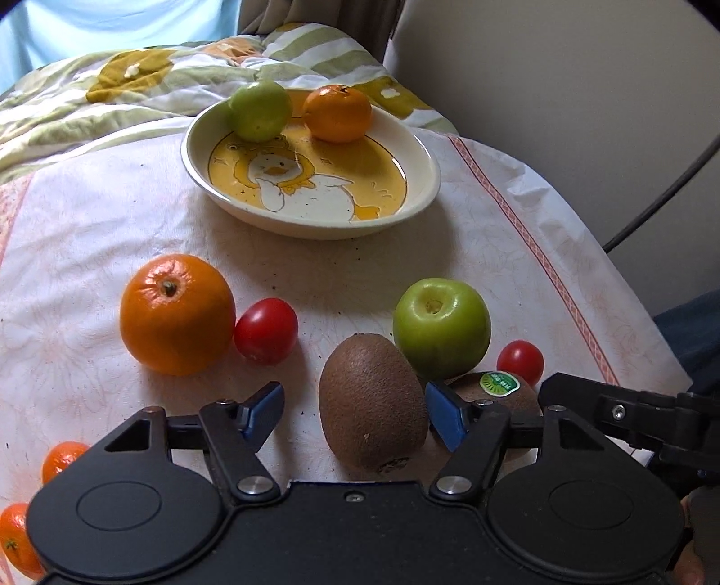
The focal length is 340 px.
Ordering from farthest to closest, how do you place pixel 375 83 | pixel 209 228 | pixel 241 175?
1. pixel 375 83
2. pixel 241 175
3. pixel 209 228

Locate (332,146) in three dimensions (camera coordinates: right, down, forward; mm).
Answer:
(-20, -147, 271)

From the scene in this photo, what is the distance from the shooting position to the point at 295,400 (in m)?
0.162

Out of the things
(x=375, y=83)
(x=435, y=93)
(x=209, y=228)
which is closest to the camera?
(x=209, y=228)

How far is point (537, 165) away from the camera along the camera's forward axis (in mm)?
725

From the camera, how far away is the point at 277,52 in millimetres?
803

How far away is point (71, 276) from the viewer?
15.7 centimetres

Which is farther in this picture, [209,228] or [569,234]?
[569,234]

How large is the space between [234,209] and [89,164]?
18.2 cm

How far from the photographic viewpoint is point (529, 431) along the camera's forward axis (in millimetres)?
85

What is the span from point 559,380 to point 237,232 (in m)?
0.199

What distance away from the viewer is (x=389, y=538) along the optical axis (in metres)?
0.048

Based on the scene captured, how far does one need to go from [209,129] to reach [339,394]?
22.8cm

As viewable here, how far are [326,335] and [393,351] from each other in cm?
5.6

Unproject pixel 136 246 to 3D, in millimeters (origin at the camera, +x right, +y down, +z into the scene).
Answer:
(-141, -43, 181)

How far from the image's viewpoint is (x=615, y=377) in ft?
0.756

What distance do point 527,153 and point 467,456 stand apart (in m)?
0.923

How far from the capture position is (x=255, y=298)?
7.30 inches

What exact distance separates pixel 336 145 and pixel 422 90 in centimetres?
101.7

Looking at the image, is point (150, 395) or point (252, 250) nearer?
point (150, 395)

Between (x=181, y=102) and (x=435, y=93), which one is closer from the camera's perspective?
(x=181, y=102)

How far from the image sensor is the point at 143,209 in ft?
0.645

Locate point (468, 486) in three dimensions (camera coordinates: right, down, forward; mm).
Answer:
(24, 36, 60)
